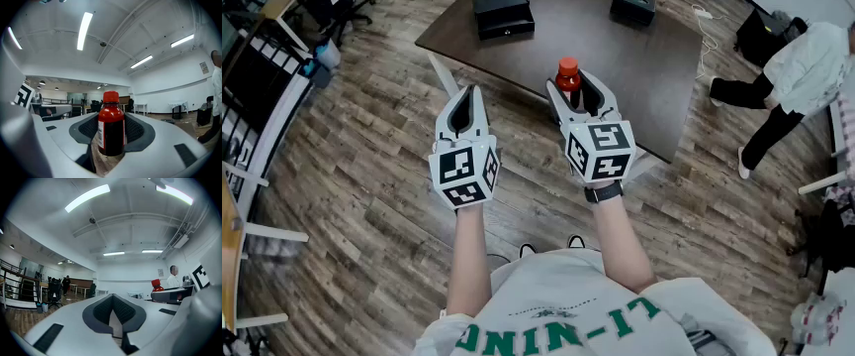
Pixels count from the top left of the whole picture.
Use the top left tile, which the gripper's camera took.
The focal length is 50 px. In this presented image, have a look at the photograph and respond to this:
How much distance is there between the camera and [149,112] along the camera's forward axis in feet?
10.866

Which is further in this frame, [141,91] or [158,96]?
[141,91]

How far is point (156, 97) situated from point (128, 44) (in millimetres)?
3786

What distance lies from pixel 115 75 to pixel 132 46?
2.276 m

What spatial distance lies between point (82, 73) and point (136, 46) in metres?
3.314

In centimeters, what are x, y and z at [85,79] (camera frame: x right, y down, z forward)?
(-147.0, -43.0, 272.7)

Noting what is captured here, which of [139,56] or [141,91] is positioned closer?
[139,56]

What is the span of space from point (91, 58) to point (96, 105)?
2.990 metres

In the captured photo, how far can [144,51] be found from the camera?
2411 millimetres

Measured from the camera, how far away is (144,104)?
10.724 ft

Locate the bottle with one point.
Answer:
[111,127]

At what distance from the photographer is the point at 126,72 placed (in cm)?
471.6

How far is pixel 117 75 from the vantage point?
4.069 m

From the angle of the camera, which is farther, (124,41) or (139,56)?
(139,56)

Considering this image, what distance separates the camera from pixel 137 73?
424.0 centimetres

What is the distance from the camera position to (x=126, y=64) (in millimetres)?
3614

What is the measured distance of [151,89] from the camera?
128.07 inches

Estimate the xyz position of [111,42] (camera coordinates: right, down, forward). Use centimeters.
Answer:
(-2.1, -220.7, 209.9)
